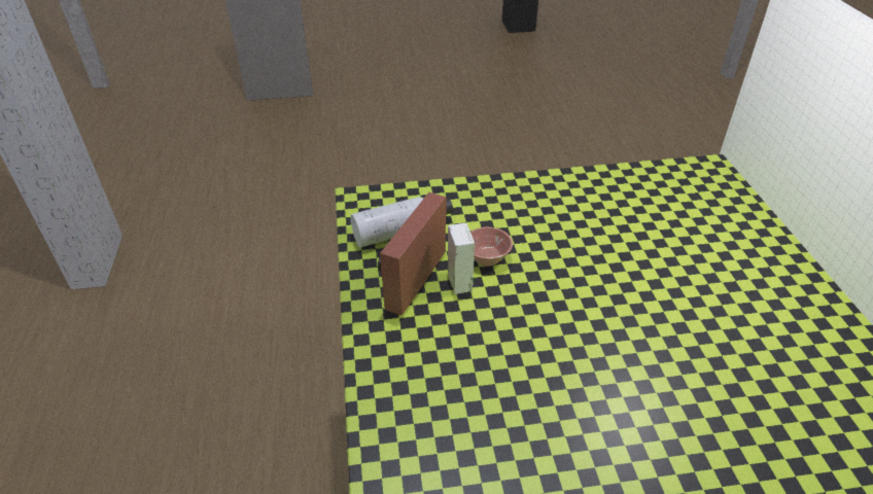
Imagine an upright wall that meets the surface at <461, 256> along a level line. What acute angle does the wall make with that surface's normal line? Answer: 90°.
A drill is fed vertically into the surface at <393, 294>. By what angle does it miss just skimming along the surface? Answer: 0°.
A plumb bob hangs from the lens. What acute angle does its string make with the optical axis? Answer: 49°.
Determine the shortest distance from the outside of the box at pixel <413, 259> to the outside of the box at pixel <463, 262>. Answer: 27 mm.
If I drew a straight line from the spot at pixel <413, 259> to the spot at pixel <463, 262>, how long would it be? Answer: 83 mm.
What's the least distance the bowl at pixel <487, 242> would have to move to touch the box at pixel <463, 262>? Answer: 11 mm.
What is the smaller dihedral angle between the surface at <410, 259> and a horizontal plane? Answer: 90°.
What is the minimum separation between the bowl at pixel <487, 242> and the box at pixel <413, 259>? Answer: 34 mm.
